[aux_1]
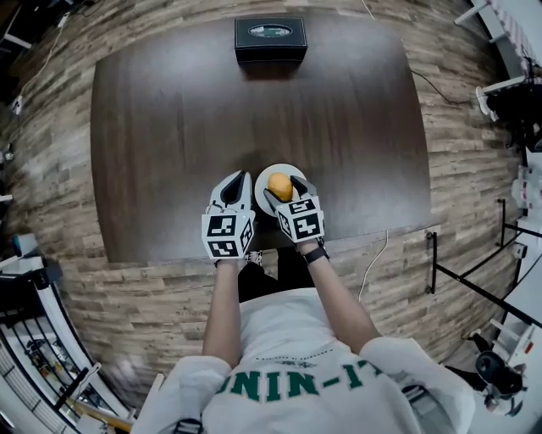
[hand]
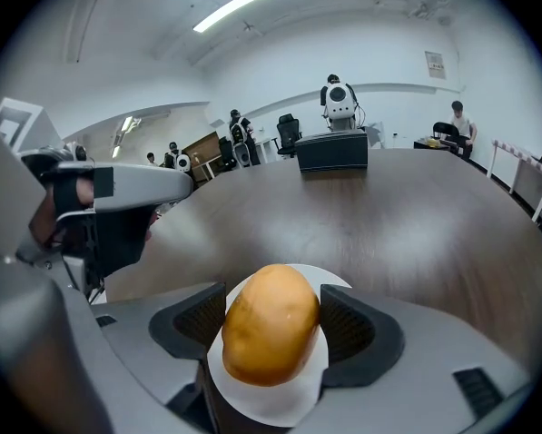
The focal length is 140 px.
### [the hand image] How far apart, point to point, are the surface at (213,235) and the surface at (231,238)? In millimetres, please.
about 59 mm

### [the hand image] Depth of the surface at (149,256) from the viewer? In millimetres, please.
about 314 mm

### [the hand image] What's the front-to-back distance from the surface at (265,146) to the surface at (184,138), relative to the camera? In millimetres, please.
about 761 mm

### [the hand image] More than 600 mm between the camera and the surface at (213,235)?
nope

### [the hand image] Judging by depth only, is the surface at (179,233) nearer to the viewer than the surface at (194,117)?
yep

